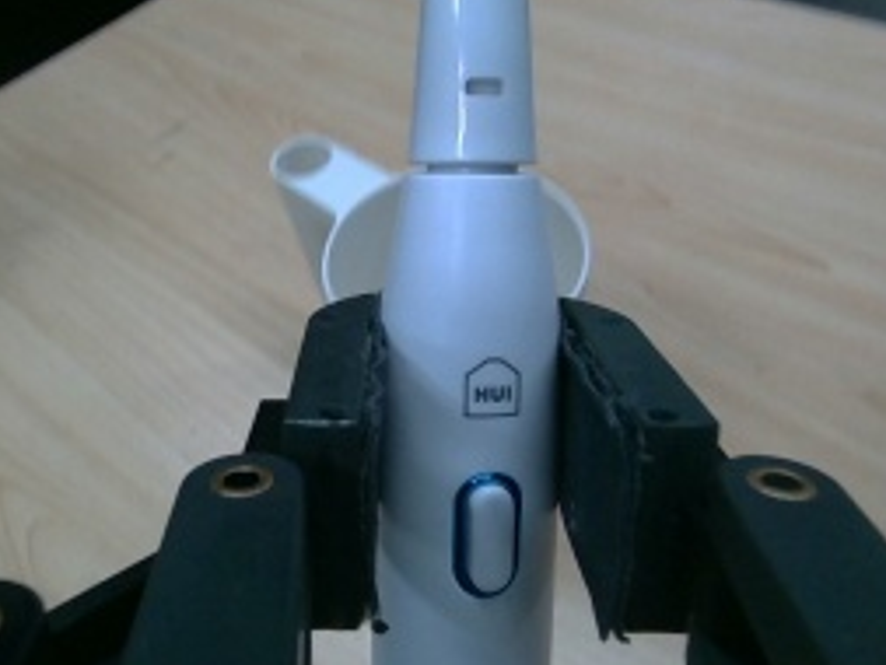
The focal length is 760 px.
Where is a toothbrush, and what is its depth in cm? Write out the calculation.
Position in the image: (467, 302)
Endpoints: (383, 309), (554, 314)
Apparent span = sqrt((554 - 383)^2 + (314 - 309)^2) = 171 px
Actual span ≈ 2.1 cm
Distance = focal length * actual span / apparent span = 760 * 2.1 / 171 = 9.3 cm
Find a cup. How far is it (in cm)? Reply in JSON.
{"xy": [341, 194], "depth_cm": 23.9}
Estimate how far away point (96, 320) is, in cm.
35.6
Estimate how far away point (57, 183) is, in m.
0.431
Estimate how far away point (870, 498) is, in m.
0.250
